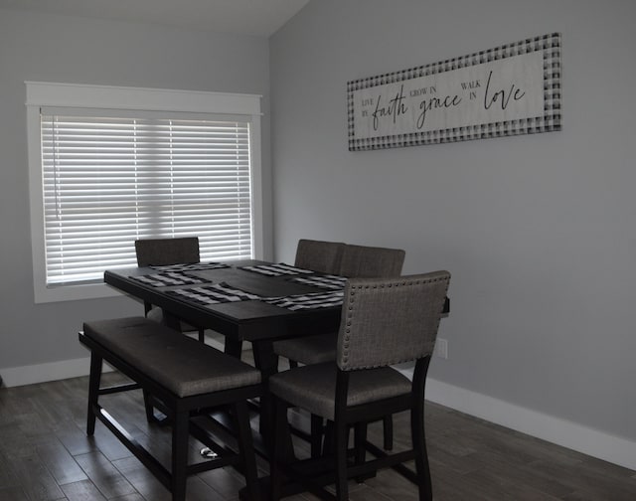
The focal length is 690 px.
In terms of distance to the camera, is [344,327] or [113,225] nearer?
[344,327]

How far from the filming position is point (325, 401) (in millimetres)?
2512

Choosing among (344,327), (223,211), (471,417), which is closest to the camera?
(344,327)

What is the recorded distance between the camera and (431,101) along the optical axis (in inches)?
156

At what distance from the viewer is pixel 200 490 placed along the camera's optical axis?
294cm

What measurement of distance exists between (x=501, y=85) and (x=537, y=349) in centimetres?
136

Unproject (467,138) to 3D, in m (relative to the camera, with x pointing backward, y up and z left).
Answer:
(-3.77, 0.61, -0.82)

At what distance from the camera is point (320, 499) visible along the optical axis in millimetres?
2768

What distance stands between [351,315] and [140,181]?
3121 mm

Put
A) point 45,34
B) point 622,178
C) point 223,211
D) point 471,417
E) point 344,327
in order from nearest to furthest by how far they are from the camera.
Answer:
point 344,327 → point 622,178 → point 471,417 → point 45,34 → point 223,211

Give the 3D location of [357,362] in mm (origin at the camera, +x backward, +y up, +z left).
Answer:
(-2439, -394, -138)

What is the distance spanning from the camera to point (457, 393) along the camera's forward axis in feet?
13.1

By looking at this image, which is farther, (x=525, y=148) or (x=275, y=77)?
(x=275, y=77)

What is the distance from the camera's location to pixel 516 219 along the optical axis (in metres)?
3.58

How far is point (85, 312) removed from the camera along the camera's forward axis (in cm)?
488

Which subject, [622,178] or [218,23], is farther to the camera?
[218,23]

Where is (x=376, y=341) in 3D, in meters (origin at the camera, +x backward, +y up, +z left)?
(-2.46, -0.32, -0.21)

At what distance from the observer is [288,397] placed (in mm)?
2668

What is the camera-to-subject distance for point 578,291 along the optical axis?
3.30 meters

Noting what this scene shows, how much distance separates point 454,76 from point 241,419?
2.22 m

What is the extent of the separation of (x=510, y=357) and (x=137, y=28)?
339 centimetres

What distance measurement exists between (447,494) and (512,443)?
0.71 meters

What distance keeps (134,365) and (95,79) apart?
2546 millimetres
